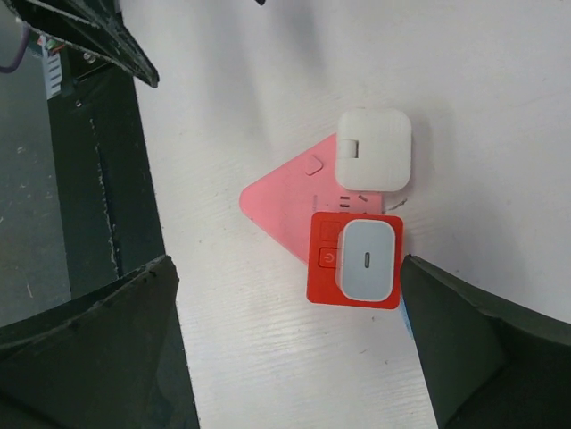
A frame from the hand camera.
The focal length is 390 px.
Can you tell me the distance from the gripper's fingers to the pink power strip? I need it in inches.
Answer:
about 6.5 in
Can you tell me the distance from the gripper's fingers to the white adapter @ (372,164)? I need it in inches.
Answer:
about 6.5 in
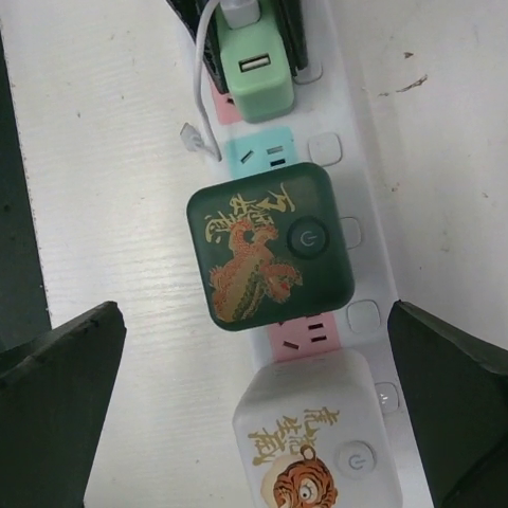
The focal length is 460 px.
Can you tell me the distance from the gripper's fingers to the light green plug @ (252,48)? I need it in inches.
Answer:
about 4.1 in
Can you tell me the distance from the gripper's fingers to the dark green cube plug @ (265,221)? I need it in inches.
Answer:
about 1.4 in
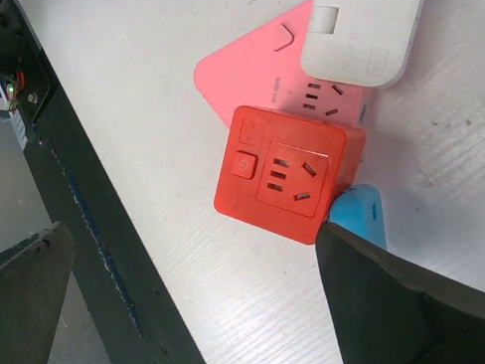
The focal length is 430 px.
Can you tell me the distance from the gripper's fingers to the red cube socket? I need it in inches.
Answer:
about 3.2 in
